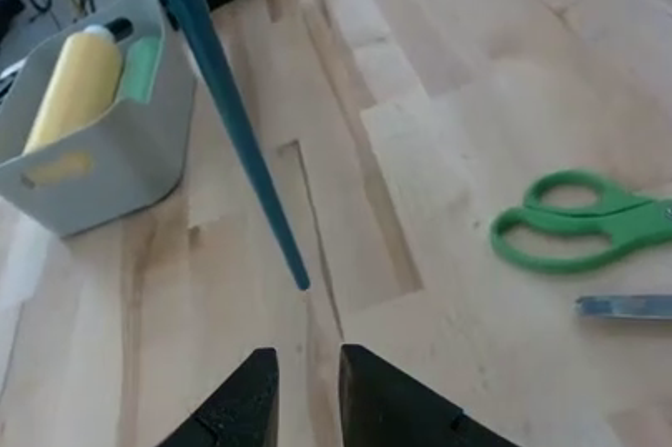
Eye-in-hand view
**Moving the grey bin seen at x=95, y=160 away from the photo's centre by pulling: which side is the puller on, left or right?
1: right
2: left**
2

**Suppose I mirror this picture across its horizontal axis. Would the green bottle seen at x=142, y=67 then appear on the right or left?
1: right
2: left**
2

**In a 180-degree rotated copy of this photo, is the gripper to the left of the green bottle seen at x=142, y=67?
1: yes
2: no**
1

